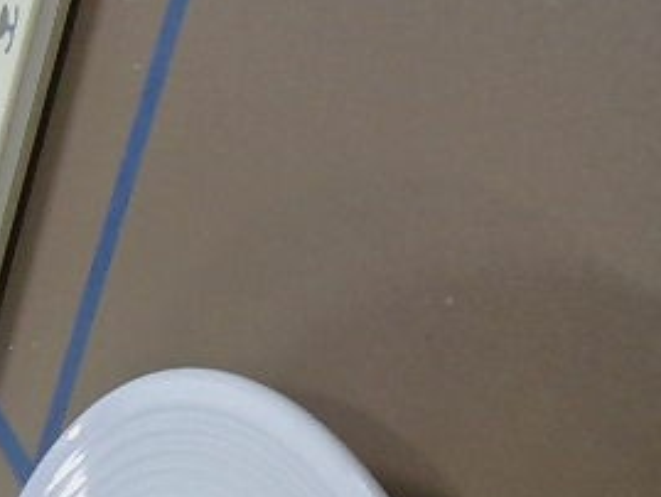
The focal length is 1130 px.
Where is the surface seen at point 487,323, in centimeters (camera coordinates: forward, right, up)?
(19.6, 2.7, -1.3)

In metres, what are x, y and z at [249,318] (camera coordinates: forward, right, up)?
(0.257, -0.018, -0.016)

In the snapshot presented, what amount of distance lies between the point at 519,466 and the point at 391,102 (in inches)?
3.05

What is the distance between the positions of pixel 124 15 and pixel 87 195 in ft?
0.17

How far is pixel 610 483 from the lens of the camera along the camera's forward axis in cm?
17.1

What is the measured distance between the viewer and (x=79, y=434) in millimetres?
232

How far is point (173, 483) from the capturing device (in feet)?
0.68

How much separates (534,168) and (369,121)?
47mm

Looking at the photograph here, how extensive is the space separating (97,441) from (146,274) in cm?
7.8

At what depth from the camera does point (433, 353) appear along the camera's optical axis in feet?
0.68

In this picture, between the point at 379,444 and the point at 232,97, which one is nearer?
the point at 379,444

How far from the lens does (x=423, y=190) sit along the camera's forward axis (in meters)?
0.21

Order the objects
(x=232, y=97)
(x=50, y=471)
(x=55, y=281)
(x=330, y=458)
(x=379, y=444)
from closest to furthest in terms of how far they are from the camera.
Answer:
(x=330, y=458) < (x=379, y=444) < (x=50, y=471) < (x=232, y=97) < (x=55, y=281)

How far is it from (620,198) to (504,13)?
0.146 ft

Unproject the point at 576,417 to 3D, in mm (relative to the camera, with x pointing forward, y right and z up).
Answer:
(178, 39, -27)

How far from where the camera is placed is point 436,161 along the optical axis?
0.696 ft

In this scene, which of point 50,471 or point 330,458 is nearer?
point 330,458

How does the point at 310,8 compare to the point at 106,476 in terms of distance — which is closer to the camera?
the point at 106,476

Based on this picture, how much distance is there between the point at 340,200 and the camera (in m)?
0.23

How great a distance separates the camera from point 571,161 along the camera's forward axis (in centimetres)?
18.6

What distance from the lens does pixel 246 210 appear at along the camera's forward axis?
0.861 ft

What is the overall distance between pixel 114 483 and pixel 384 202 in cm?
7.6

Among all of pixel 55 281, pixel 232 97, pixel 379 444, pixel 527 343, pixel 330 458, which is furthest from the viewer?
pixel 55 281
